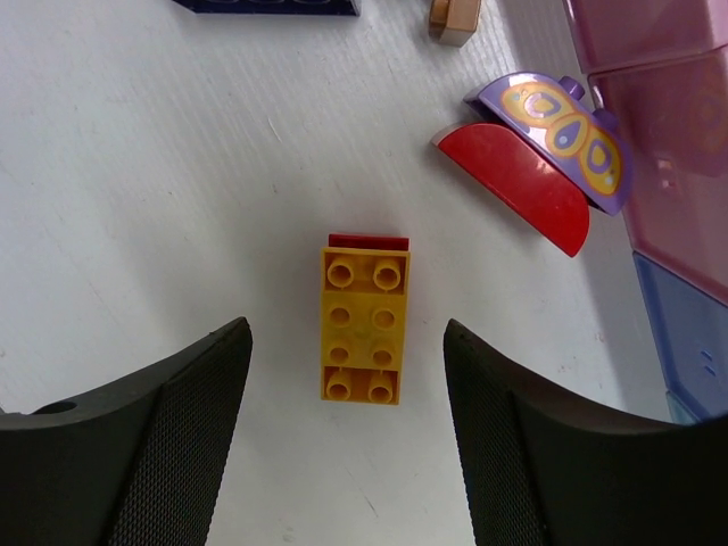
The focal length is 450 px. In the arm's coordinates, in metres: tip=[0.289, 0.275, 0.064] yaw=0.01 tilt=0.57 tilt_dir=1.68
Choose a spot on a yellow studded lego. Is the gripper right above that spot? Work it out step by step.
Yellow studded lego: pixel (362, 342)
Spot straight below the gripper: (349, 312)
Gap right in the picture ~ 0.004 m
Gap up in the picture ~ -0.012 m
Picture right, in the arm's axes = (cos(yaw), sin(yaw)) = (cos(0.01), sin(0.01)) = (1.000, 0.010)
Picture up, in the arm's axes = (-sin(yaw), cos(yaw)) = (-0.010, 1.000)
Move = gap right * picture right + gap up * picture up = 0.004 * (1.000, 0.010) + (-0.012) * (-0.010, 1.000) = (0.004, -0.012) m
New position = tip + move = (0.289, 0.275) + (0.004, -0.012) = (0.293, 0.263) m
Distance to move = sqrt(0.004**2 + (-0.012)**2) = 0.013 m
Lined up (within 0.02 m)? 0.013 < 0.02, so yes
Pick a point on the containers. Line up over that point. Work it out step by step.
Containers: pixel (666, 47)
Spot straight below the gripper: (349, 312)
Gap right in the picture ~ 0.084 m
Gap up in the picture ~ 0.084 m
Picture right, in the arm's axes = (cos(yaw), sin(yaw)) = (cos(0.01), sin(0.01)) = (1.000, 0.010)
Picture up, in the arm's axes = (-sin(yaw), cos(yaw)) = (-0.010, 1.000)
Move = gap right * picture right + gap up * picture up = 0.084 * (1.000, 0.010) + 0.084 * (-0.010, 1.000) = (0.083, 0.085) m
New position = tip + move = (0.289, 0.275) + (0.083, 0.085) = (0.372, 0.360) m
Distance to move = sqrt(0.083**2 + 0.085**2) = 0.119 m
Lined up before moving (within 0.02 m)? 0.119 >= 0.02, so no
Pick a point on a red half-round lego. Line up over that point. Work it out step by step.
Red half-round lego: pixel (518, 188)
Spot straight below the gripper: (349, 312)
Gap right in the picture ~ 0.057 m
Gap up in the picture ~ 0.044 m
Picture right, in the arm's axes = (cos(yaw), sin(yaw)) = (cos(0.01), sin(0.01)) = (1.000, 0.010)
Picture up, in the arm's axes = (-sin(yaw), cos(yaw)) = (-0.010, 1.000)
Move = gap right * picture right + gap up * picture up = 0.057 * (1.000, 0.010) + 0.044 * (-0.010, 1.000) = (0.057, 0.045) m
New position = tip + move = (0.289, 0.275) + (0.057, 0.045) = (0.346, 0.320) m
Distance to move = sqrt(0.057**2 + 0.045**2) = 0.073 m
Lined up before moving (within 0.02 m)? 0.073 >= 0.02, so no
